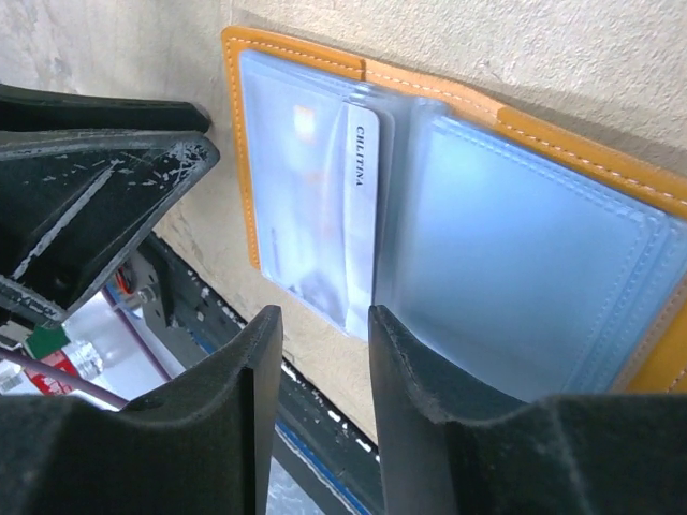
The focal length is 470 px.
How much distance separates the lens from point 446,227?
12.0 cm

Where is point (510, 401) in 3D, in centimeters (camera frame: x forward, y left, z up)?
(7.6, -2.7, -2.3)

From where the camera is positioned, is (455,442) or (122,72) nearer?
(455,442)

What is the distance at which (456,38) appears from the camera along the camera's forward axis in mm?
109

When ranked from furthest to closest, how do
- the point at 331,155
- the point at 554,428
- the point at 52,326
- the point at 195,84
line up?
the point at 195,84
the point at 52,326
the point at 331,155
the point at 554,428

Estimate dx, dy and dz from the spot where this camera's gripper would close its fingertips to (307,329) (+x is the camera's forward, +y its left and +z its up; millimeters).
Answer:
(76, 11, -17)

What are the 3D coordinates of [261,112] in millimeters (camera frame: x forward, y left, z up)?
(152, 27, 48)

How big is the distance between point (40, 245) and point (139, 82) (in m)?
0.107

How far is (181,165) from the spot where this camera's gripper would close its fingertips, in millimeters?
74

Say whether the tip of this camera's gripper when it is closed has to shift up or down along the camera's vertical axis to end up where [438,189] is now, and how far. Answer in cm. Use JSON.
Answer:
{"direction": "up", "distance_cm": 3.5}

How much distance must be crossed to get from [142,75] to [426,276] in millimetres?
173

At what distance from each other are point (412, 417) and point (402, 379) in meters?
0.017

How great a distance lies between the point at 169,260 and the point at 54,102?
0.148 metres

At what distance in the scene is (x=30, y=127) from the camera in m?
0.170

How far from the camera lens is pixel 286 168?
15.7cm

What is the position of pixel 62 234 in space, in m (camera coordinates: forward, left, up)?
(0.160, 0.099, 0.008)

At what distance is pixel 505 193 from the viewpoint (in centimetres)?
10.5

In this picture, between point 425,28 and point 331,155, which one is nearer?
point 425,28

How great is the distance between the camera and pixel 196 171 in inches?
6.61

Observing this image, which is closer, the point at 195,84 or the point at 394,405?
the point at 394,405

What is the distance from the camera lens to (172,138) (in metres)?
0.159

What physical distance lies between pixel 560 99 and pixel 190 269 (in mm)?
242

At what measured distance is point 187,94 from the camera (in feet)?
0.655

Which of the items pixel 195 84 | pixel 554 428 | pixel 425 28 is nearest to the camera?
pixel 554 428

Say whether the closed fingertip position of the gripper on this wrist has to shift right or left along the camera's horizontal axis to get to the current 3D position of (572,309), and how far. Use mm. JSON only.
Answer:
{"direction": "right", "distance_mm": 57}

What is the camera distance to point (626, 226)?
90 mm

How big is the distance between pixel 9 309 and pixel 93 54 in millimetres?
157
